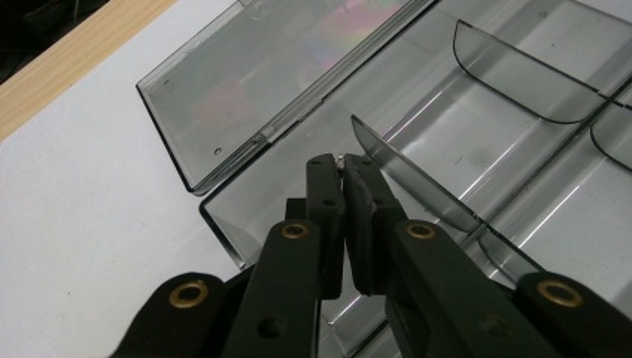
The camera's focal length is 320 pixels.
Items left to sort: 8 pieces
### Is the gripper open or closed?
The gripper is closed or very nearly closed, with its jaw tips together.

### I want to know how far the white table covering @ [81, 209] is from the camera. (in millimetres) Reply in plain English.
The white table covering @ [81, 209] sits about 168mm away.

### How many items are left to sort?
8 pieces

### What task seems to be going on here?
The gripper seems to be placing a small item into the divided plastic case or picking one out of it.

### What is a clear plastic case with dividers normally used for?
It is normally used for sorting and storing small items.

